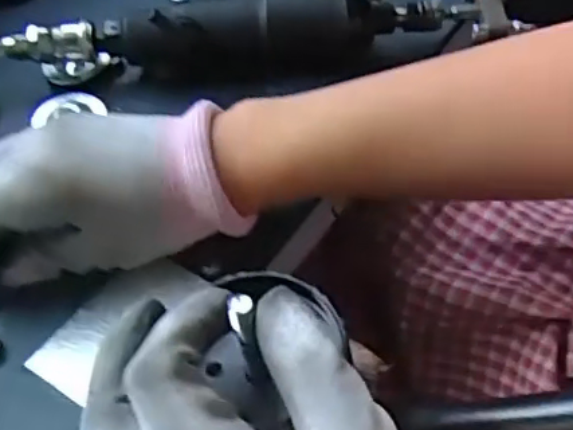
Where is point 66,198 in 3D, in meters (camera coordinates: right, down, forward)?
(-0.087, -0.007, 0.302)

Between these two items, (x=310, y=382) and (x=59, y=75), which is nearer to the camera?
(x=310, y=382)

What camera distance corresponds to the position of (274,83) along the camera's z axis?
42.6cm

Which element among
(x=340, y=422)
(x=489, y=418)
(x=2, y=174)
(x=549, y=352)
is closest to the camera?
(x=340, y=422)

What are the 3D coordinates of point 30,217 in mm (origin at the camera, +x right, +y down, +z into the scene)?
(-102, 1, 303)

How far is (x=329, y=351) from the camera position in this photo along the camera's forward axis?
22.6 centimetres

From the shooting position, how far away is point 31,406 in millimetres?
314

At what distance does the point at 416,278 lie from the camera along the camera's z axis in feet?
1.351

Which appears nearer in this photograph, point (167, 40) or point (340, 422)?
point (340, 422)

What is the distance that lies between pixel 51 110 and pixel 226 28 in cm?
10.3

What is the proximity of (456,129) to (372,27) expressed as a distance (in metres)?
0.118

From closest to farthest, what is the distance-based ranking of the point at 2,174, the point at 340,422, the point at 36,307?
the point at 340,422 → the point at 2,174 → the point at 36,307

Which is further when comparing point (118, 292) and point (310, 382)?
point (118, 292)

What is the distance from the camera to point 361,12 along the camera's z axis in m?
0.414

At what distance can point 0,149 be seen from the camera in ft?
1.065

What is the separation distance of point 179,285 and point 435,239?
158mm

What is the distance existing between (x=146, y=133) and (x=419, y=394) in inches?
9.15

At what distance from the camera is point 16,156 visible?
0.311 metres

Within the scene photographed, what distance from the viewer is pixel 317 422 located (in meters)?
0.222

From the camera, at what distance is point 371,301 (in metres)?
0.450

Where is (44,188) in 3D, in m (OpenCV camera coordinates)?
(-0.095, -0.010, 0.299)

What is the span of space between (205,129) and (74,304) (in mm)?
97
